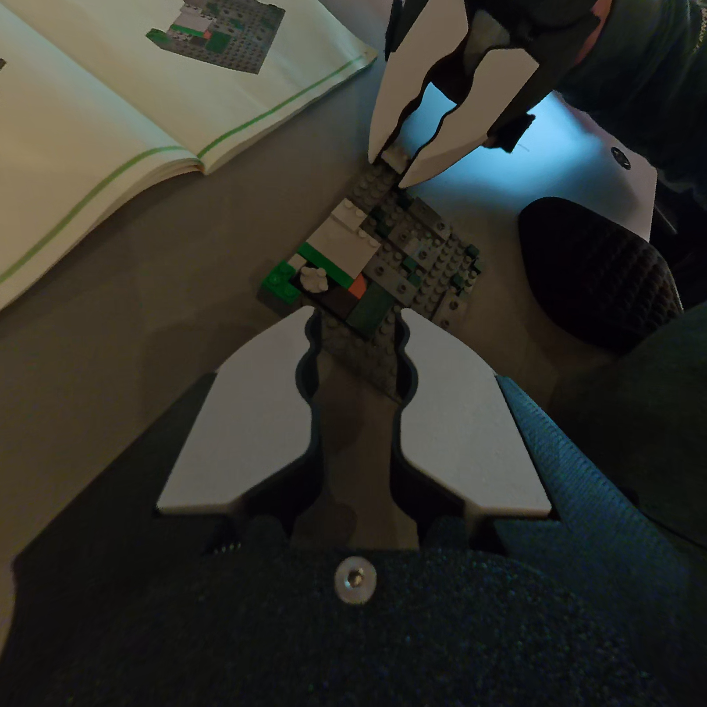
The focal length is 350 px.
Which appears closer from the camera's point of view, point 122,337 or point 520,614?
point 520,614

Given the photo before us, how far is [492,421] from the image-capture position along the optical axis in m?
0.080

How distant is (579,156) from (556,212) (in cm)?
16.1

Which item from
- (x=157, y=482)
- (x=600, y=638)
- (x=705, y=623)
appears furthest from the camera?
(x=705, y=623)

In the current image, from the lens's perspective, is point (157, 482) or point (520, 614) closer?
point (520, 614)

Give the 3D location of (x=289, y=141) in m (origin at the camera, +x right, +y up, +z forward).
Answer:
(-0.038, 0.128, 0.207)

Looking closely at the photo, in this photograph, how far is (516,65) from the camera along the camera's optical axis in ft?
0.587

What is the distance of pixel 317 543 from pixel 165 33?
10.77 inches

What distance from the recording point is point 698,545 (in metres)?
0.144

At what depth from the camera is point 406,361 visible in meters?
0.099

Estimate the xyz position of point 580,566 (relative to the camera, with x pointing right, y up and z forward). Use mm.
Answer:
(35, -33, 56)

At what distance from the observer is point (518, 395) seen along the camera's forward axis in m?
0.088

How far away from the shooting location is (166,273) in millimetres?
154

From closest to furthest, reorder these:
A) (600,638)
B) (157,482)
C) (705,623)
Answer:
(600,638) → (157,482) → (705,623)

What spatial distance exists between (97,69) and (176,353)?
0.484 ft

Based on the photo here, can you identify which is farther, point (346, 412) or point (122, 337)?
point (346, 412)

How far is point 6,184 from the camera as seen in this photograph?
4.96 inches

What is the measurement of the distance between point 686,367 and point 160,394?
0.846 ft

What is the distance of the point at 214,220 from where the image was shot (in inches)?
6.72

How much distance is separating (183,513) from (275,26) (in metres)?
0.304

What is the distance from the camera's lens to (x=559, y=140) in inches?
14.34

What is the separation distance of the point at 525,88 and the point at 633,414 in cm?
18.8

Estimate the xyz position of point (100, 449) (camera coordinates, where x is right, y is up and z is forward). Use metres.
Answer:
(-0.088, -0.033, 0.127)
